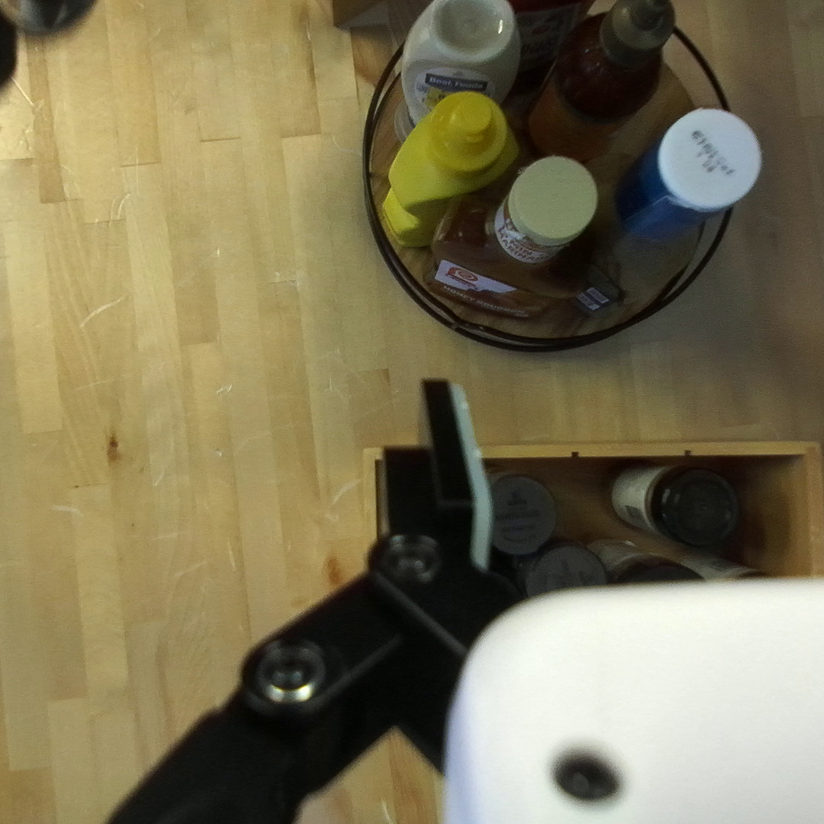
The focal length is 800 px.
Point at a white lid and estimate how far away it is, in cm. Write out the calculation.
Location: (710, 144)
Edges: (668, 189), (751, 129)
Span in the image = sqrt((751 - 668)^2 + (189 - 129)^2) = 102 px
True span ≈ 4.2 cm
Distance from the camera = focal length * true span / span in the image = 800 * 4.2 / 102 = 32.9 cm
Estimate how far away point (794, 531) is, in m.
0.462
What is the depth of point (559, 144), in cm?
48.3
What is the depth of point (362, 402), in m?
0.551
